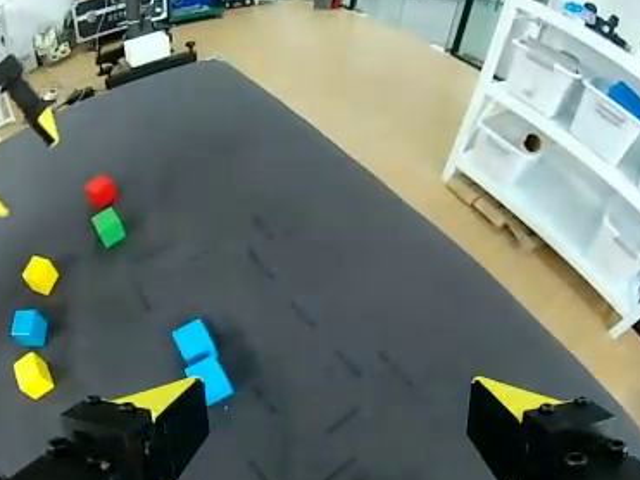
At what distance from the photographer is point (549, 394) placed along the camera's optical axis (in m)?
0.311

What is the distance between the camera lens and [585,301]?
1270mm

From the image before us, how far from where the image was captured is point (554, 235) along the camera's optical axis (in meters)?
1.271

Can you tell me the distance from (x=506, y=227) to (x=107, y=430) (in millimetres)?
1710

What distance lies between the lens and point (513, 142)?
1.314 metres

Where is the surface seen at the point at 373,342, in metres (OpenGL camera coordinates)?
(0.052, -0.101, -0.347)

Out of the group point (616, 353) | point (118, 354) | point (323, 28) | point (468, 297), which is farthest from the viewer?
point (323, 28)

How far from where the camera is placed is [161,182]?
472mm

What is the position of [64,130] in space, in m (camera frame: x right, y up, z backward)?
(-0.489, 0.212, -0.548)

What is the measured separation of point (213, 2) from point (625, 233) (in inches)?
140.67

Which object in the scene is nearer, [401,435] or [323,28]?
[401,435]

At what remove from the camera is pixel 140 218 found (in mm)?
426

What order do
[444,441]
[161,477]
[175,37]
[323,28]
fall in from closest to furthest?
[161,477], [444,441], [175,37], [323,28]

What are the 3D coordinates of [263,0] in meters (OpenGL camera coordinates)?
(-0.668, 2.584, -3.307)

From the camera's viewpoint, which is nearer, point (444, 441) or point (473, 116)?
point (444, 441)

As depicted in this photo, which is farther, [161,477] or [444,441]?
[444,441]

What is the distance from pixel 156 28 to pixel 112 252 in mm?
2025

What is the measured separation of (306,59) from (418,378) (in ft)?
8.450

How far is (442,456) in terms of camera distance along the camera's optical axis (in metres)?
0.272

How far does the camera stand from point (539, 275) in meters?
1.348

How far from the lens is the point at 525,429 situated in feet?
0.224

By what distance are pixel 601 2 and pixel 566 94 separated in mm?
603

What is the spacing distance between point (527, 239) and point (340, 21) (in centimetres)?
291.2
